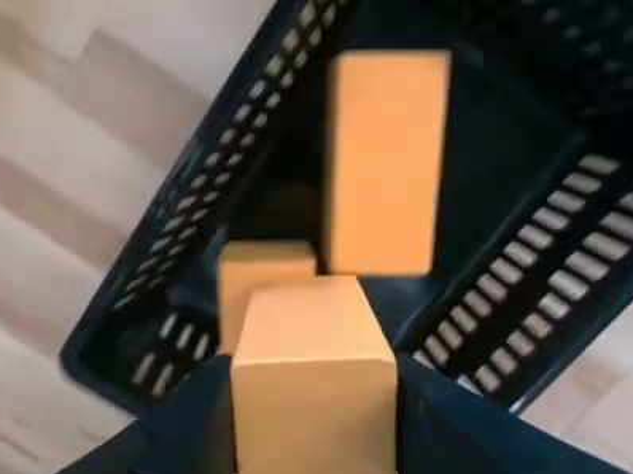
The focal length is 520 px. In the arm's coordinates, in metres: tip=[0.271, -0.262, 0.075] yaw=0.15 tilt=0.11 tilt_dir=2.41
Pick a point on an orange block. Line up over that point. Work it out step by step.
Orange block: at (314, 382)
Where the gripper would land: (314, 375)
Error right in the image ~ -0.001 m
Error up in the image ~ 0.007 m
Image right, in the arm's axes = (cos(yaw), sin(yaw)) = (cos(0.15), sin(0.15)) = (0.989, 0.149)
Image up, in the arm's axes = (-sin(yaw), cos(yaw)) = (-0.149, 0.989)
Move = error right * image right + error up * image up = -0.001 * (0.989, 0.149) + 0.007 * (-0.149, 0.989) = (-0.002, 0.007) m
New position = tip + move = (0.271, -0.262) + (-0.002, 0.007) = (0.269, -0.255) m
Length of the move = sqrt((-0.002)**2 + 0.007**2) = 0.007 m
Lined up to begin with (within 0.02 m)? 0.007 < 0.02, so yes
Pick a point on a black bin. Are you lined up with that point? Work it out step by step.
Black bin: at (177, 303)
Where the gripper would land: (314, 375)
Error right in the image ~ -0.048 m
Error up in the image ~ -0.009 m (as if seen from straight overhead; perspective puts the point's pixel above the landing spot)
Image right, in the arm's axes = (cos(yaw), sin(yaw)) = (cos(0.15), sin(0.15)) = (0.989, 0.149)
Image up, in the arm's axes = (-sin(yaw), cos(yaw)) = (-0.149, 0.989)
Move = error right * image right + error up * image up = -0.048 * (0.989, 0.149) + (-0.009) * (-0.149, 0.989) = (-0.046, -0.016) m
New position = tip + move = (0.271, -0.262) + (-0.046, -0.016) = (0.225, -0.278) m
Length of the move = sqrt((-0.046)**2 + (-0.016)**2) = 0.049 m
Lined up (within 0.02 m)? 0.049 >= 0.02, so no
